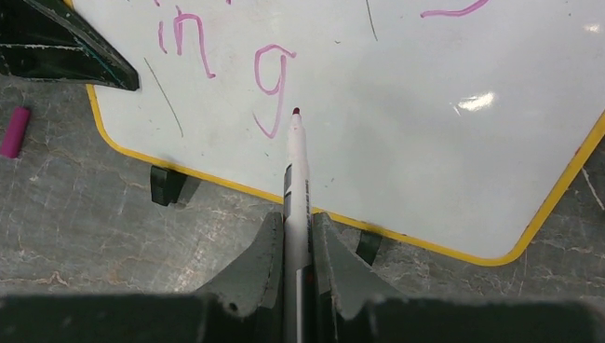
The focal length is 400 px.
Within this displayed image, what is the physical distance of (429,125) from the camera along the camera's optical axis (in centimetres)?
21.7

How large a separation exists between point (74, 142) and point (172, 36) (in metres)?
0.160

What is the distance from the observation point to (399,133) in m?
0.226

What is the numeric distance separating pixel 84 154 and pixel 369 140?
235 mm

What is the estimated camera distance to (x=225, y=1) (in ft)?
0.680

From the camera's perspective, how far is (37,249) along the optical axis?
0.315 metres

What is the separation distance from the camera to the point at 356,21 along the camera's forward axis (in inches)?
7.69

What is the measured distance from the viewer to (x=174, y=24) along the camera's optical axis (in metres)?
0.224

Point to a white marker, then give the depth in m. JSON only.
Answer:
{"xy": [296, 173], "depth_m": 0.151}

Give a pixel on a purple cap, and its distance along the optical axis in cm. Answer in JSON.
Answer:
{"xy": [14, 130], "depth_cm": 32.6}

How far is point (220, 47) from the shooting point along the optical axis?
8.83 inches

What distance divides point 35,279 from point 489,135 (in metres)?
0.338

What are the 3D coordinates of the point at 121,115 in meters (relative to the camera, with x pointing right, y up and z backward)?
(-0.125, 0.039, -0.277)

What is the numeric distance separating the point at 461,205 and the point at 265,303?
0.201 meters

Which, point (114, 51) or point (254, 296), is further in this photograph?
point (114, 51)

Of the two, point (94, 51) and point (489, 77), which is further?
point (94, 51)

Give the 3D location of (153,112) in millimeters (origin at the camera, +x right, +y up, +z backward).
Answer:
(-99, 39, -268)

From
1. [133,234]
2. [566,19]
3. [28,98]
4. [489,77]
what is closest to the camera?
[566,19]

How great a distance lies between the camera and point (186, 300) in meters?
0.037
